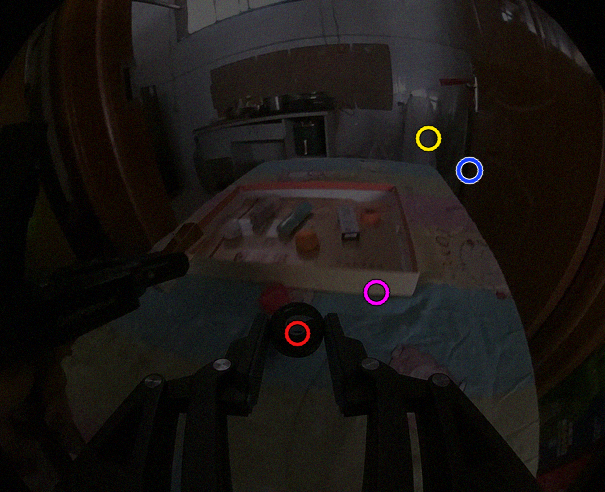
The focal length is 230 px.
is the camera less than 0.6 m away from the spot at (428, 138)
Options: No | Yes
No
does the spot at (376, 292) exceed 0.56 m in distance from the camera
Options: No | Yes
No
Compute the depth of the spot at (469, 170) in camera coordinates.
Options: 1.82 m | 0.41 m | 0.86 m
0.86 m
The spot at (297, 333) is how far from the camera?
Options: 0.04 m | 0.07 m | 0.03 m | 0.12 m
0.12 m
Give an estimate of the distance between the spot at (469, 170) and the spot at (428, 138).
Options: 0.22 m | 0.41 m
0.41 m
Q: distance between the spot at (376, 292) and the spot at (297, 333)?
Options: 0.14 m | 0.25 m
0.14 m
